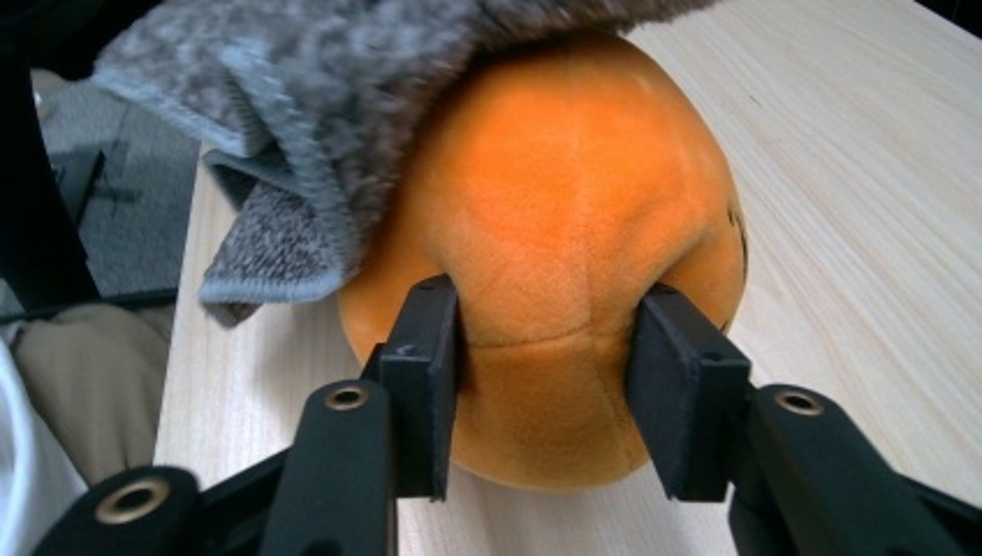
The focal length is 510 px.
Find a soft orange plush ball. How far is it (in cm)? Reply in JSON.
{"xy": [557, 184], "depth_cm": 8.3}
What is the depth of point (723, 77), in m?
0.355
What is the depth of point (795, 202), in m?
0.274
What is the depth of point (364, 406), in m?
0.065
